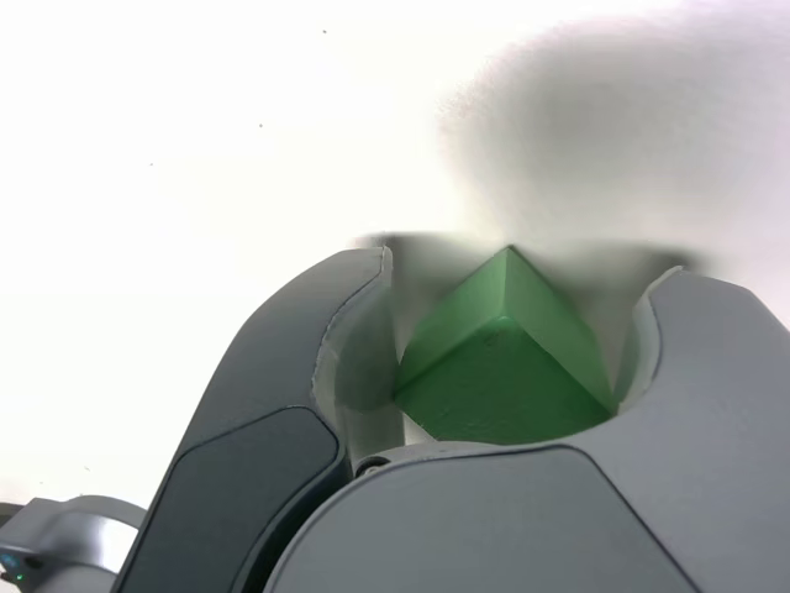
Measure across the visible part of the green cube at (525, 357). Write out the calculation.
Real size ≈ 5.5 cm
Edges: (434, 436), (575, 315)
Size in the image = √((575 − 434)² + (436 − 315)²) = 186 px
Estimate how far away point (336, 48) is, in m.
0.132
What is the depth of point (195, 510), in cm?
6.3
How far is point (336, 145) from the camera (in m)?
0.144
